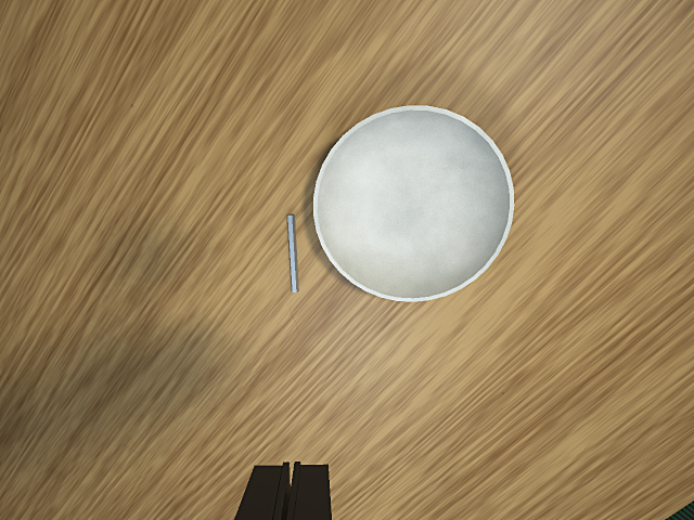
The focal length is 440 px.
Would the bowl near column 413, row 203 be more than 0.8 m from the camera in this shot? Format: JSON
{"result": false}

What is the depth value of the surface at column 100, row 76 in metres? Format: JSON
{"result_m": 0.341}

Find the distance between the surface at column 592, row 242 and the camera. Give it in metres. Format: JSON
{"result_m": 0.347}

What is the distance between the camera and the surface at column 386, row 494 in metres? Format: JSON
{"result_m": 0.443}

